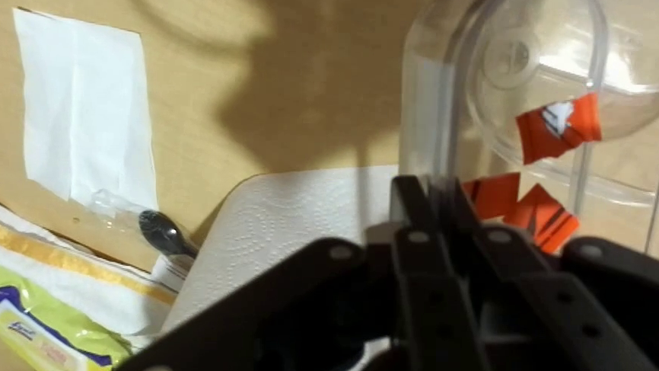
Measured from the camera, the surface at (x=62, y=348) is 21.4 in away.
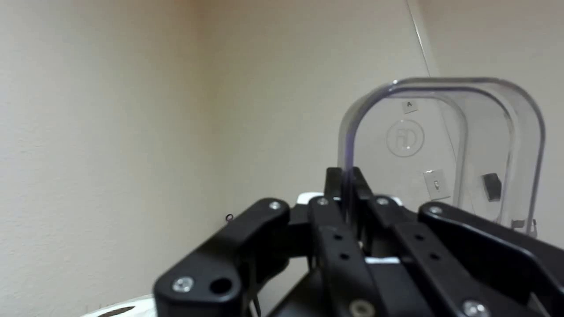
Measured from the camera, the surface at (x=140, y=176) is 41.7 in away.
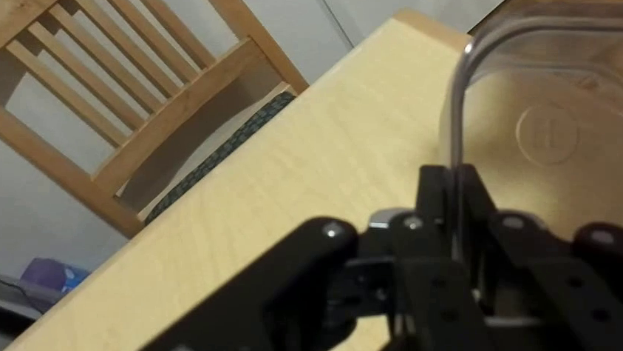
Measured from the camera, the surface at (x=461, y=49) is 16.6 in away.
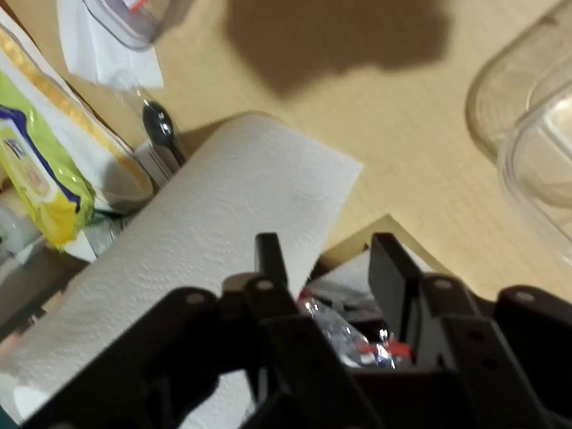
Measured from the camera, the surface at (x=219, y=399) is 11.2 in away.
